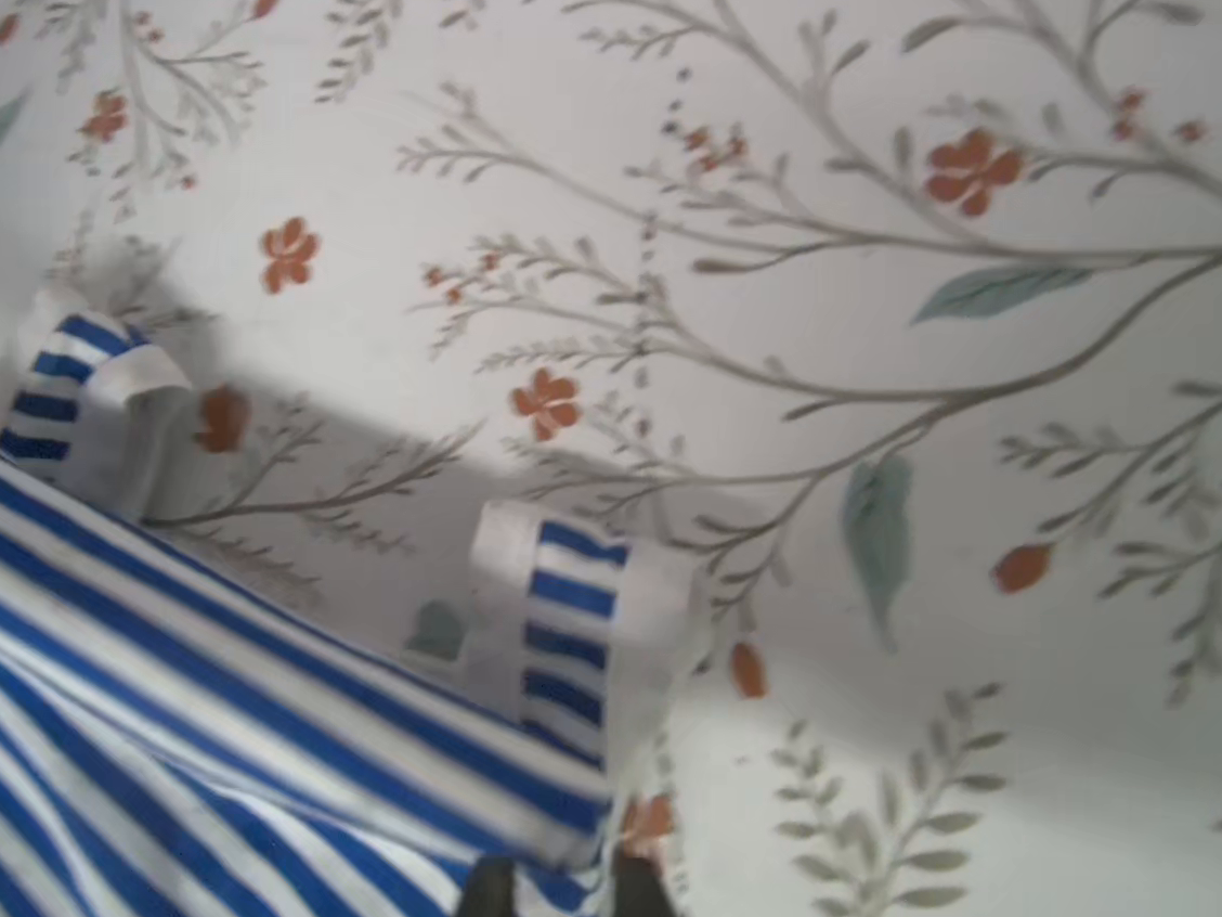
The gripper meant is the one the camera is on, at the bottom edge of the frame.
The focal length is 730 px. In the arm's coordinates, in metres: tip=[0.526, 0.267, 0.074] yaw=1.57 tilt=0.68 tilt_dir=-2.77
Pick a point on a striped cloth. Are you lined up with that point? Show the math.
Striped cloth: at (85, 878)
Where the gripper would land if lowered vertically: (578, 870)
Gap right in the image ≈ -0.104 m
Gap up in the image ≈ -0.013 m
Image right, in the arm's axes = (cos(yaw), sin(yaw)) = (cos(1.57), sin(1.57)) = (0.001, 1.000)
Image up, in the arm's axes = (-sin(yaw), cos(yaw)) = (-1.000, 0.001)
Move = gap right × image right + gap up × image up = -0.104 × (0.001, 1.000) + (-0.013) × (-1.000, 0.001) = (0.013, -0.104) m
Goal = tip + move = (0.526, 0.267) + (0.013, -0.104) = (0.539, 0.163) m
Length of the move = √(0.013² + (-0.104)²) = 0.105 m
Lined up (within 0.02 m)? 0.105 ≥ 0.02, so no
